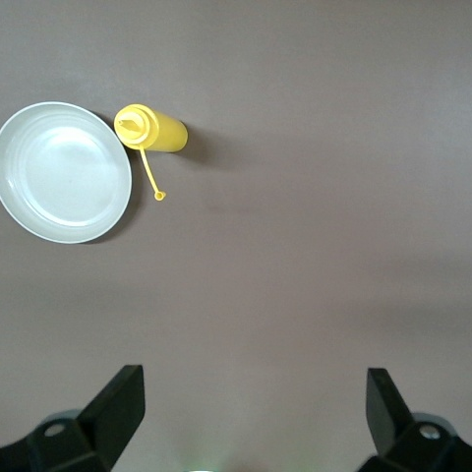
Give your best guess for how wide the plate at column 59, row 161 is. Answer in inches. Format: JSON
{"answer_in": 7.9}
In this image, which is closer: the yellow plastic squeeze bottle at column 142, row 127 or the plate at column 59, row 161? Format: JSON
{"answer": "yellow plastic squeeze bottle"}
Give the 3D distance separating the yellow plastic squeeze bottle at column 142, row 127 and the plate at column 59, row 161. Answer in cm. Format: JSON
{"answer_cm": 23.2}
